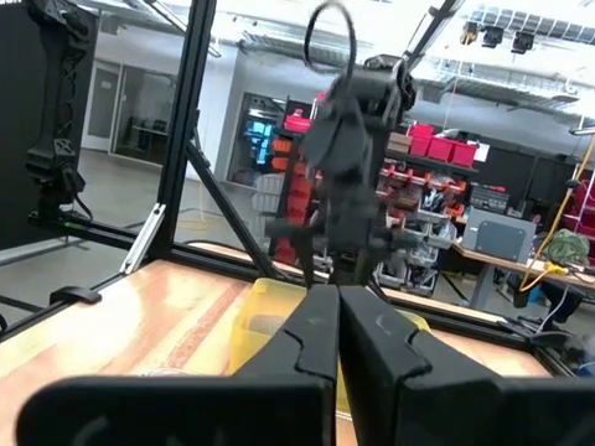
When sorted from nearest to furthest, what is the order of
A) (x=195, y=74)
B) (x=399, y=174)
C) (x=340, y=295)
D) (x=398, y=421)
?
(x=398, y=421) < (x=340, y=295) < (x=195, y=74) < (x=399, y=174)

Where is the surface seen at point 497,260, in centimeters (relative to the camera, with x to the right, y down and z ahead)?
(104.5, 19.7, 207.0)

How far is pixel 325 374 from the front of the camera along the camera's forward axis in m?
0.057

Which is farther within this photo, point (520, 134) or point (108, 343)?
point (520, 134)

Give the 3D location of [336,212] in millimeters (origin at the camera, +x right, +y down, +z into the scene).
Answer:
(40, -11, 413)

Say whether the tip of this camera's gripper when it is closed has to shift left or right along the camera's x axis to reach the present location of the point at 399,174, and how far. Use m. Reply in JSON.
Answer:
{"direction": "right", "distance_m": 0.550}

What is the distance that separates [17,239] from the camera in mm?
2688

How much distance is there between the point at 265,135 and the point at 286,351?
491.5cm

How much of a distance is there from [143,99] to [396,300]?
4.789 m

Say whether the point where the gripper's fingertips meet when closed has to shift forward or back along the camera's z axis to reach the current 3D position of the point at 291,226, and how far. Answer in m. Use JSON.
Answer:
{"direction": "forward", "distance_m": 0.357}

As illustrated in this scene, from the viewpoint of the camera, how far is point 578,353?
694 mm

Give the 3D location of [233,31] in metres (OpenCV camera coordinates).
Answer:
(-0.751, -2.253, 4.681)

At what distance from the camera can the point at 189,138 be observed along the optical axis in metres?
0.728

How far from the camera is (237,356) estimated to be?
426 millimetres

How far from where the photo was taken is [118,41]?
4736 millimetres

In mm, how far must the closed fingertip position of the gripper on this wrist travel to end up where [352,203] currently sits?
301

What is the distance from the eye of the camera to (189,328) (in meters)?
0.528

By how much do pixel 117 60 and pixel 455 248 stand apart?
4493 mm

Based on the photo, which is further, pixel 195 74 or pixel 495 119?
pixel 495 119

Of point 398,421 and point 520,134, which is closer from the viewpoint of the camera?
point 398,421

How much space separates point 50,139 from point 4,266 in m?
2.232

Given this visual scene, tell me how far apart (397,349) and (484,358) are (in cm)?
68.2

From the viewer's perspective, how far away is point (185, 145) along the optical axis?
73.2 centimetres

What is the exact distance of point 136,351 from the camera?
1.487 feet

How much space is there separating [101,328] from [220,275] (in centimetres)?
28.2

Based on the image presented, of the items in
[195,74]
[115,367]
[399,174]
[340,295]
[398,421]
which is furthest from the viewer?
[399,174]

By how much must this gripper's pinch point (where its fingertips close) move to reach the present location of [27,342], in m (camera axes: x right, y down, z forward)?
(-0.300, 0.109, 0.314)
